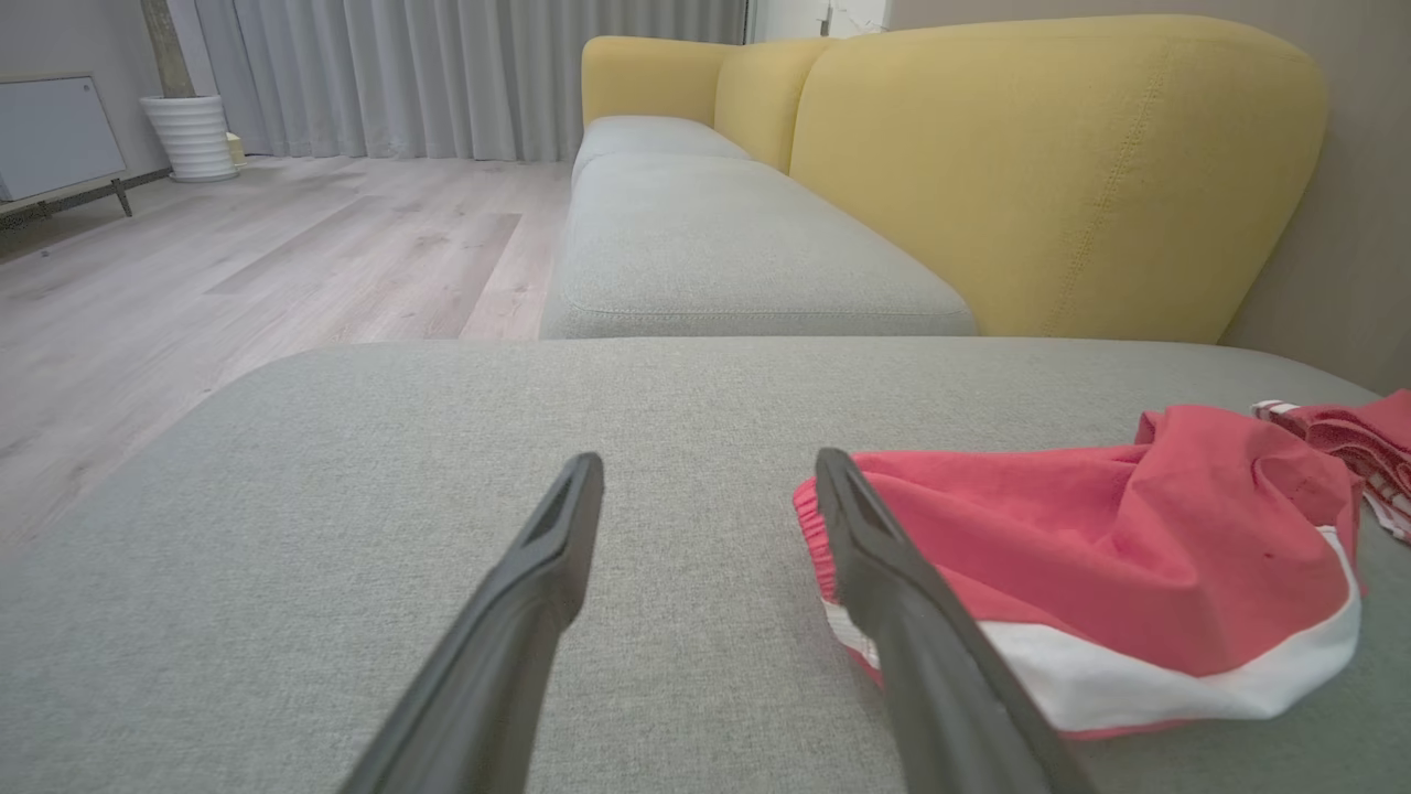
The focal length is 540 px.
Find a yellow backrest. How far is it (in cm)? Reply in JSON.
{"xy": [1075, 156], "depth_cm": 60.3}
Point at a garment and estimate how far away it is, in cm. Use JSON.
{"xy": [1143, 560], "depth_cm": 19.7}
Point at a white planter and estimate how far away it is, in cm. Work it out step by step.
Pixel: (189, 119)
Edges: (162, 143), (225, 129)
Span in pixels = √((225 - 162)² + (143 - 129)²) = 65 px
Real span ≈ 28.3 cm
Distance from the camera = focal length · real span / span in pixels = 540 · 28.3 / 65 = 235.1 cm
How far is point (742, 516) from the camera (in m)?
0.273
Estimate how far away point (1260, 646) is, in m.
0.193
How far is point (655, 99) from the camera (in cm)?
256.0
